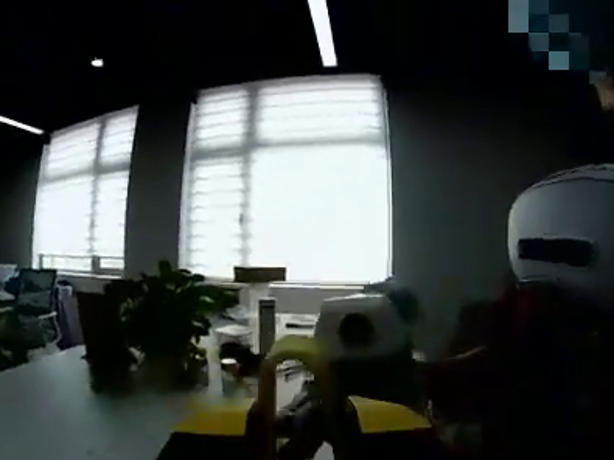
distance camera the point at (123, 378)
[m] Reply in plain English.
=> From the viewpoint of this photo, the point at (123, 378) is 0.82 metres away.
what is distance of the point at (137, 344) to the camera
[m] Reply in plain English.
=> Measured from the camera, the point at (137, 344) is 0.82 metres away.
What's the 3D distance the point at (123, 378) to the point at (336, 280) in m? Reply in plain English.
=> The direct distance between the point at (123, 378) and the point at (336, 280) works out to 1.83 metres.
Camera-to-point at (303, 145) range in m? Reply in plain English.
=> Along the camera's viewing axis, the point at (303, 145) is 2.57 metres out.
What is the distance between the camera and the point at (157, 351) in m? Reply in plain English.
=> In camera coordinates, the point at (157, 351) has a depth of 0.84 metres.
